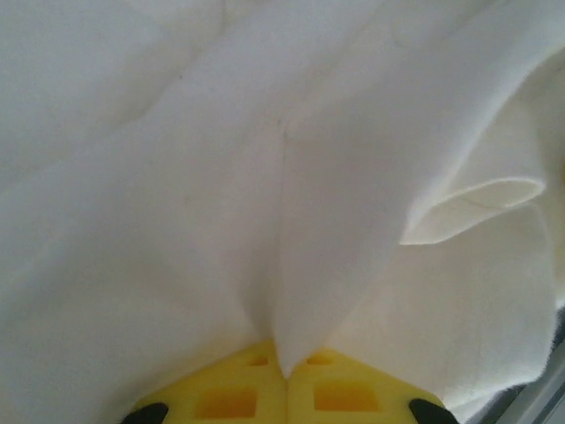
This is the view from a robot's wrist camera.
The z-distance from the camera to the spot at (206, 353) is 8.1cm.
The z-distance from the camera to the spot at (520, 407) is 21.6cm.
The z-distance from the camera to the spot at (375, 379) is 7.0cm.
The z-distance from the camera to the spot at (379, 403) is 6.4cm.
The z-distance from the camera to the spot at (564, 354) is 23.2cm.
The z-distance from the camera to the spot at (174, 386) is 6.9cm.
